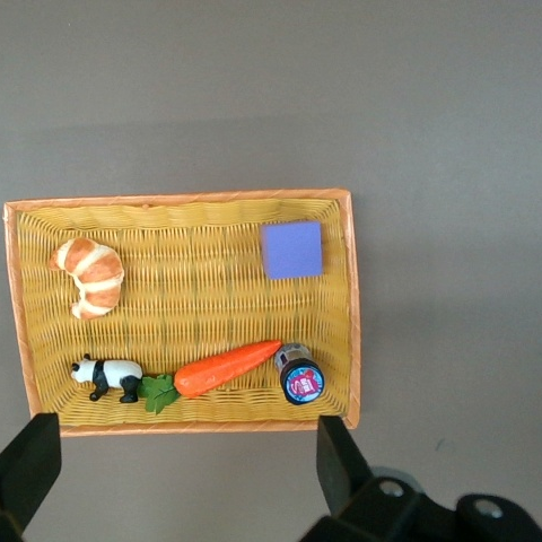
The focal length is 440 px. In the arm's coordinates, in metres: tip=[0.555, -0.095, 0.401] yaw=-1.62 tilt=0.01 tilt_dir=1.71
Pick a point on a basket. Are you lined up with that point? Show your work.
Basket: pixel (198, 298)
Where the gripper would land: (210, 296)
Gap right in the picture ≈ -0.016 m
Gap up in the picture ≈ -0.003 m
Picture right, in the arm's axes = (cos(yaw), sin(yaw)) = (cos(-1.62), sin(-1.62)) = (-0.049, -0.999)
Picture up, in the arm's axes = (-sin(yaw), cos(yaw)) = (0.999, -0.049)
Move = gap right × picture right + gap up × picture up = -0.016 × (-0.049, -0.999) + (-0.003) × (0.999, -0.049) = (-0.002, 0.016) m
New position = tip + move = (0.555, -0.095) + (-0.002, 0.016) = (0.553, -0.079) m
Distance to move = √((-0.002)² + 0.016²) = 0.016 m
Lined up (within 0.02 m)? 0.016 < 0.02, so yes
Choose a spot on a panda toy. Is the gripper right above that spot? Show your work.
Panda toy: pixel (113, 373)
Where the gripper would land: (210, 296)
Gap right in the picture ≈ -0.123 m
Gap up in the picture ≈ -0.091 m
Picture right, in the arm's axes = (cos(yaw), sin(yaw)) = (cos(-1.62), sin(-1.62)) = (-0.049, -0.999)
Picture up, in the arm's axes = (-sin(yaw), cos(yaw)) = (0.999, -0.049)
Move = gap right × picture right + gap up × picture up = -0.123 × (-0.049, -0.999) + (-0.091) × (0.999, -0.049) = (-0.085, 0.127) m
New position = tip + move = (0.555, -0.095) + (-0.085, 0.127) = (0.470, 0.032) m
Distance to move = √((-0.085)² + 0.127²) = 0.153 m
Lined up (within 0.02 m)? 0.153 ≥ 0.02, so no
